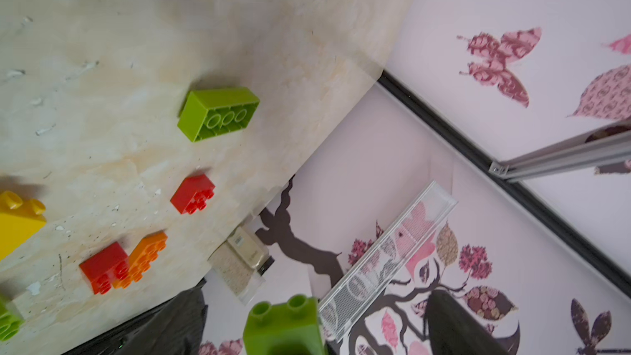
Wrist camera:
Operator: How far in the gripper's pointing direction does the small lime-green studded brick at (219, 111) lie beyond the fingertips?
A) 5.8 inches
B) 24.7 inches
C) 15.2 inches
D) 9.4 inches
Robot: A
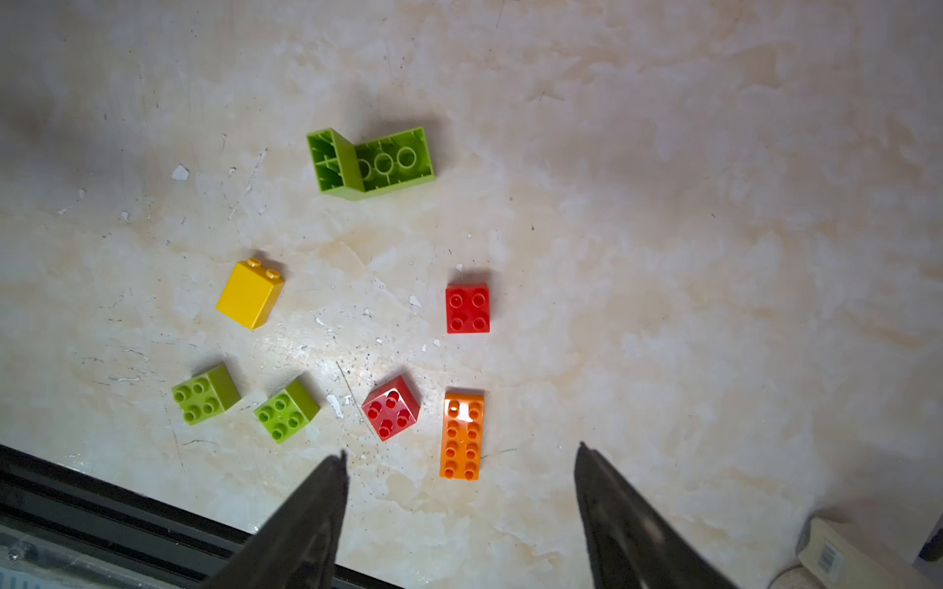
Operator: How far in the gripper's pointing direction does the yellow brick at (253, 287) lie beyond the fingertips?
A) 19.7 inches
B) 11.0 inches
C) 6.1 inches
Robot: C
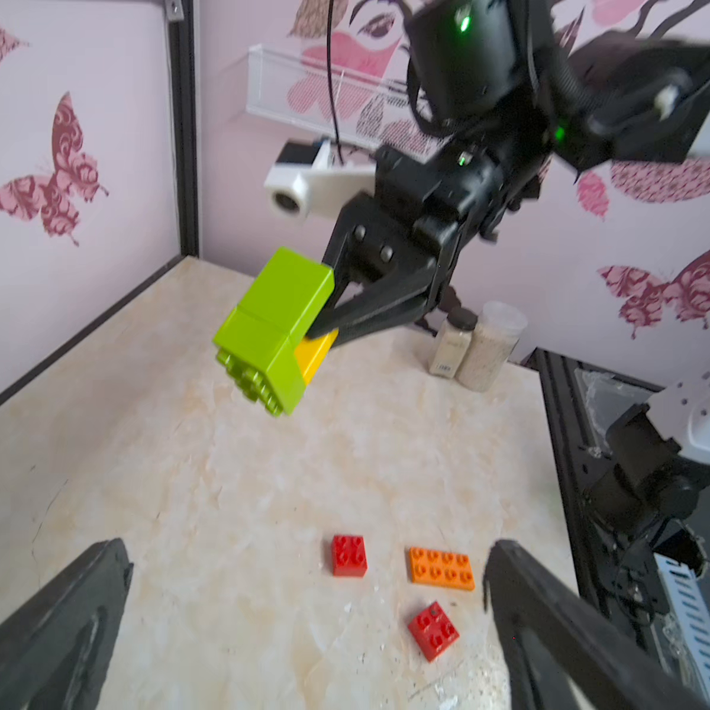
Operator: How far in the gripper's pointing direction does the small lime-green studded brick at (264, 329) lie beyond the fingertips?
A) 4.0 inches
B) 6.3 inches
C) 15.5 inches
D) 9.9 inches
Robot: A
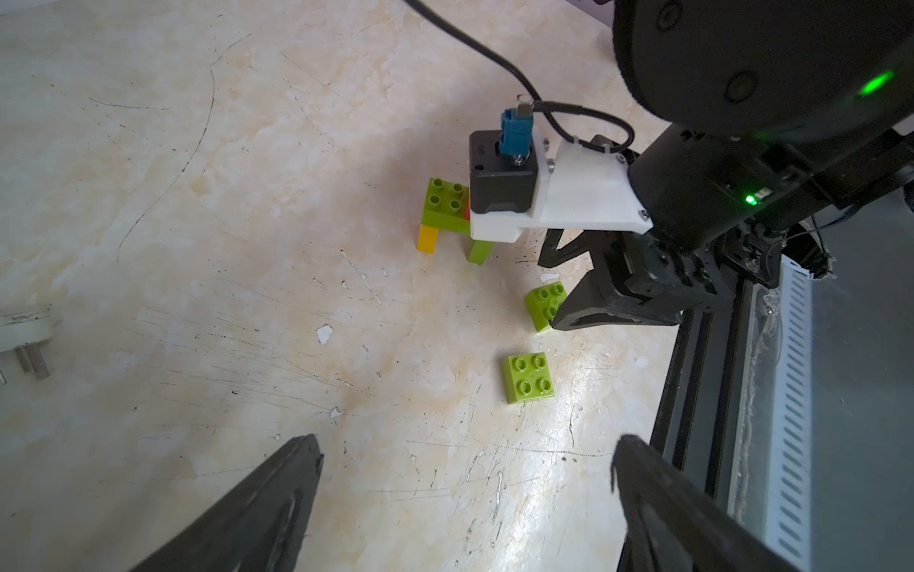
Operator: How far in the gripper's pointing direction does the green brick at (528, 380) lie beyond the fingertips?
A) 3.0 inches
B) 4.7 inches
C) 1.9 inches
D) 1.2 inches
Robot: B
